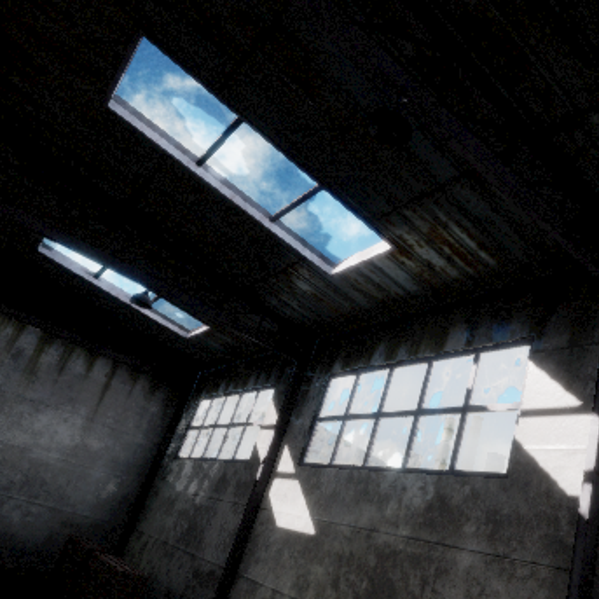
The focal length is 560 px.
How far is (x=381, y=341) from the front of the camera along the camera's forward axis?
10962mm

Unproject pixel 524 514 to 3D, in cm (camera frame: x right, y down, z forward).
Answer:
(272, 260, 619)

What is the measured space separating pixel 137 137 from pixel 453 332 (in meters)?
5.94

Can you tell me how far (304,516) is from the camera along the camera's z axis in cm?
1030

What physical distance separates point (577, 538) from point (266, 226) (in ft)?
23.0

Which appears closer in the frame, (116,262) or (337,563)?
(337,563)

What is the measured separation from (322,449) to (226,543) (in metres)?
30.2

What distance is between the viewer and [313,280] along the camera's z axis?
36.5 feet

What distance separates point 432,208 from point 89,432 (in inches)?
573

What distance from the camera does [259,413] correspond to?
39.8m

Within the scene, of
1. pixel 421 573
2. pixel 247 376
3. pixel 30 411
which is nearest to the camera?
pixel 421 573

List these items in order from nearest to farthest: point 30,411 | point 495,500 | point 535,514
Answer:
point 535,514
point 495,500
point 30,411

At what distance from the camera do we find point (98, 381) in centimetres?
1895

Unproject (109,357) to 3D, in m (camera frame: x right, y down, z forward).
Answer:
(-5.88, 1.96, 19.13)

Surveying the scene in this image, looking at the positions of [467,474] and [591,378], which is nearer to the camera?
[591,378]

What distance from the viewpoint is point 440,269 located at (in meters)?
8.95

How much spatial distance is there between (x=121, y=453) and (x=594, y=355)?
629 inches

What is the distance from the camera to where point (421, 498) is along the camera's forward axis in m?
7.85

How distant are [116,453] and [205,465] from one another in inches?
171

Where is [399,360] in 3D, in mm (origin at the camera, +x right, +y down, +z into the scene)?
(1880, 1159, 10147)

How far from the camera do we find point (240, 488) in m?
13.2

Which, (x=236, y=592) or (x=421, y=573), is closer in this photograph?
(x=421, y=573)

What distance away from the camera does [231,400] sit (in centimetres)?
3907
